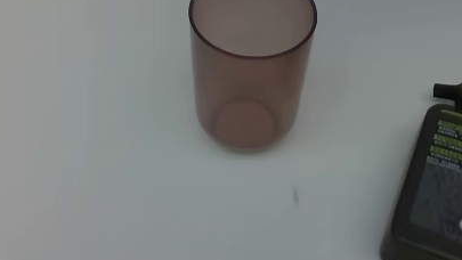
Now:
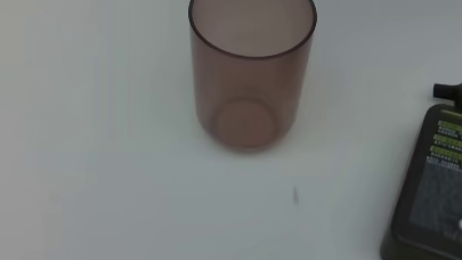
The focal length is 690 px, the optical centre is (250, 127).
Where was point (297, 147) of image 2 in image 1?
[297, 147]
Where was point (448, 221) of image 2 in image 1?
[449, 222]
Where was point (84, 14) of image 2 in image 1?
[84, 13]
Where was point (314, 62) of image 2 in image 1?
[314, 61]
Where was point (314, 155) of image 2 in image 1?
[314, 155]
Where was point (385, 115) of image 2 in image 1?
[385, 115]
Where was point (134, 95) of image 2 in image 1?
[133, 94]
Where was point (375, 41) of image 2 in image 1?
[376, 41]
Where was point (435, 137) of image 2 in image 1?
[435, 137]
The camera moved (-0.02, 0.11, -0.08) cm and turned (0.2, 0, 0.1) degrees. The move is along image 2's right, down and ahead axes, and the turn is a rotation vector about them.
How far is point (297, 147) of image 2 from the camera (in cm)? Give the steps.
Match in image 1: (297, 147)
Lens distortion: small
Without the rotation = (297, 147) rotated by (-0.2, 0, -0.1) degrees = (297, 149)
Disparity in y = 149 - 147 = 2 px, too small to triangulate
Depth by eye ≈ 44.2 cm
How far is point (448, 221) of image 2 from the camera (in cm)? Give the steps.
Match in image 1: (449, 222)
Lens distortion: small
Without the rotation = (449, 222) rotated by (-0.2, 0, -0.1) degrees = (449, 224)
Disparity in y = 224 - 221 = 3 px, too small to triangulate
Depth by eye ≈ 37.6 cm
